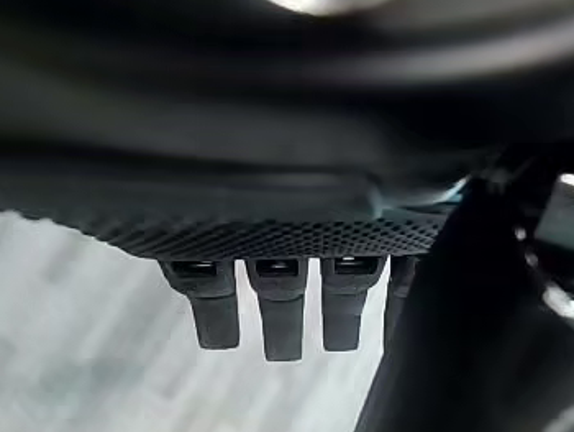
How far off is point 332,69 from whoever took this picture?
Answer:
5.4 centimeters
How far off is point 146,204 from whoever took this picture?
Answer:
7.3 centimeters
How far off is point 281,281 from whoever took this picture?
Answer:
14.2 centimeters
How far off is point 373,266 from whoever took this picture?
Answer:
12.9 centimeters
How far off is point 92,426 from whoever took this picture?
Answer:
77.7 centimeters
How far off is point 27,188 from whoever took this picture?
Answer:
7.0 centimeters
